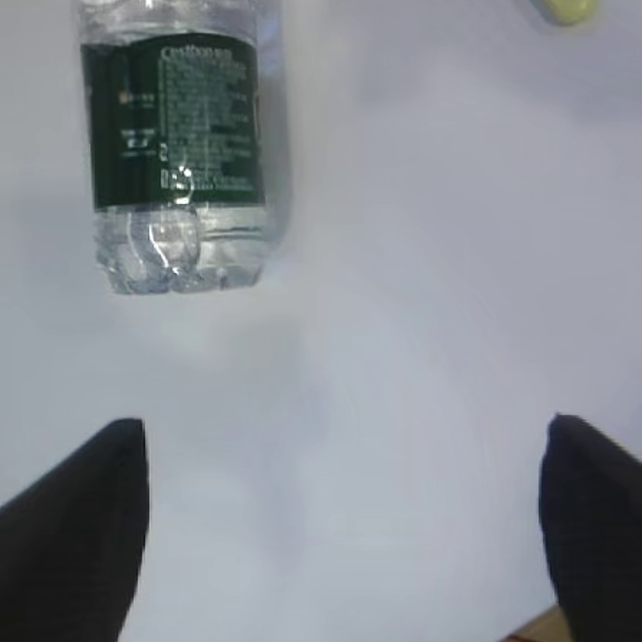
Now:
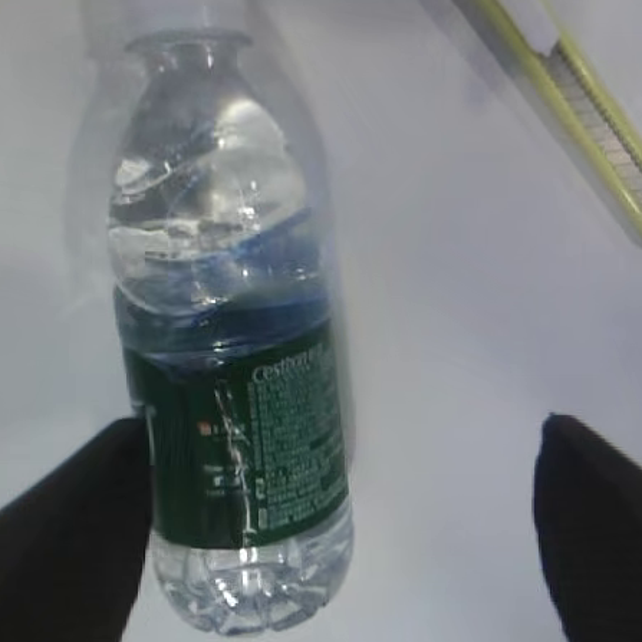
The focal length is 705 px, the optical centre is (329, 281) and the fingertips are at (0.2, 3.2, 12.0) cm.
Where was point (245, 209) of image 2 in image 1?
out of view
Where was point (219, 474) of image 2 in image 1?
[132, 137]
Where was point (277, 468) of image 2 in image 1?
[179, 138]
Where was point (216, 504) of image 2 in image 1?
[129, 165]
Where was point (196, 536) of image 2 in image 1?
[112, 195]
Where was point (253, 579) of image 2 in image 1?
[158, 235]
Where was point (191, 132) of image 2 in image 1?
out of view
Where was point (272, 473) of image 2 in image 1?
[174, 140]
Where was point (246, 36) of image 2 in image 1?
out of view
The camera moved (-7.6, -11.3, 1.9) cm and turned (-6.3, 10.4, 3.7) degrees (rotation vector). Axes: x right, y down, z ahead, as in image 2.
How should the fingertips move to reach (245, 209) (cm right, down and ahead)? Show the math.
In image 1: out of view, so can't triangulate
Estimated depth ≈ 18.4 cm
Right of the camera = (x − centre x) × depth ÷ focal length = (245 − 329) × 18.4 ÷ 705 = -2.2 cm
Down from the camera = (y − centre y) × depth ÷ focal length = (209 − 281) × 18.4 ÷ 705 = -1.9 cm
From the fingertips = (right, down, depth) − fingertips = (-2.2, -1.9, 18.4) − (0.2, 3.2, 12.0) = (-2.4, -5.1, 6.4) cm
Would the fingertips close on that exact spot? no
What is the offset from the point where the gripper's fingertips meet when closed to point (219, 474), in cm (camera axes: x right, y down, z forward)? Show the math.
In image 1: (132, 137)
Lens distortion: small
Corrected for the turn = (132, 137) rotated by (6.3, -10.4, -3.7) degrees = (-36, 59)
Parallax in y = 59 − 474 = -415 px
Pixels from centre = 59 − 281 = -222 px
Depth = (focal length × move down − pixels from centre × move ahead) ÷ parallax = (705 × (-11.3) − (-222) × 1.9) ÷ (-415) = (-7966.5 − (-421.8)) ÷ (-415) = -7544.7 ÷ (-415) = 18.2 cm
Right of the camera = (x − centre x) × depth ÷ focal length = (219 − 329) × 18.2 ÷ 705 = -2.8 cm
Down from the camera = (y − centre y) × depth ÷ focal length = (474 − 281) × 18.2 ÷ 705 = 5.0 cm
From the fingertips = (right, down, depth) − fingertips = (-2.8, 5.0, 18.2) − (0.2, 3.2, 12.0) = (-3.0, 1.8, 6.2) cm
Would the fingertips close on that exact spot? no
